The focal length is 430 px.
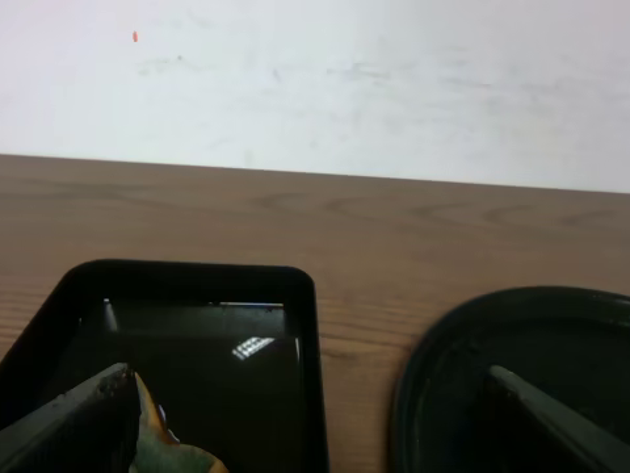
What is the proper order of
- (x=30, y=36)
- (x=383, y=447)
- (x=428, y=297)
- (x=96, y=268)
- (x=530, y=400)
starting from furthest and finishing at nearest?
1. (x=30, y=36)
2. (x=428, y=297)
3. (x=96, y=268)
4. (x=383, y=447)
5. (x=530, y=400)

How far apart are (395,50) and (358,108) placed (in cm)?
8.3

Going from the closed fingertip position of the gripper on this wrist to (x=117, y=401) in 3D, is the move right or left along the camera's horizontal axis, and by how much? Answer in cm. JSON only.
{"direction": "left", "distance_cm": 3.9}

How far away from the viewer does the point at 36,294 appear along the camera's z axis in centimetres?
35.0

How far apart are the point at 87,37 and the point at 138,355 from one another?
16.40 inches

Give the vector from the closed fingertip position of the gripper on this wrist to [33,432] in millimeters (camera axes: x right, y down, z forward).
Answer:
(-40, -4, -32)

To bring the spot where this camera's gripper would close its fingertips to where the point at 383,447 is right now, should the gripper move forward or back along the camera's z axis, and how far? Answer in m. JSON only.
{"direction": "forward", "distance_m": 0.168}

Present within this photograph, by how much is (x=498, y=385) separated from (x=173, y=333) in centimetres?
27.9

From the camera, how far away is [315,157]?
0.602m

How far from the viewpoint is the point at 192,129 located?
0.575 meters

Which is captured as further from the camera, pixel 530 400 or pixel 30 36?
pixel 30 36

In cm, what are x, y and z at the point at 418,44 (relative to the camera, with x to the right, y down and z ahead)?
(12.8, -23.9, 53.1)

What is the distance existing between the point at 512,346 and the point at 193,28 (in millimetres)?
487

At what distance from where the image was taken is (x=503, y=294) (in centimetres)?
37.2

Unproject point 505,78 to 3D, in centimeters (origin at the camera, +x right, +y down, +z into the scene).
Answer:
(24.8, -20.6, 55.5)

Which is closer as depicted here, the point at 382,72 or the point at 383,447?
the point at 383,447

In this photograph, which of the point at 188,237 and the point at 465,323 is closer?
the point at 465,323

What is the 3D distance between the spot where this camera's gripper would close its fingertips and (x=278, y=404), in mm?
200

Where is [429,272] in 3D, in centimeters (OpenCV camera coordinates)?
(11.4, 3.6, 42.7)

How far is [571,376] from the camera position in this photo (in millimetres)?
320

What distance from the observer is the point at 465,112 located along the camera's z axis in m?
0.576

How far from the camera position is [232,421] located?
0.869 feet

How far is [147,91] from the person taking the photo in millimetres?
546

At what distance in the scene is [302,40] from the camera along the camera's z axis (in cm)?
52.3

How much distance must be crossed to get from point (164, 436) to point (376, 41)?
0.486m

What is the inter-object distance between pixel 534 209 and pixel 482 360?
32.7cm

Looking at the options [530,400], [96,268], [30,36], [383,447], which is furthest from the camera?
[30,36]
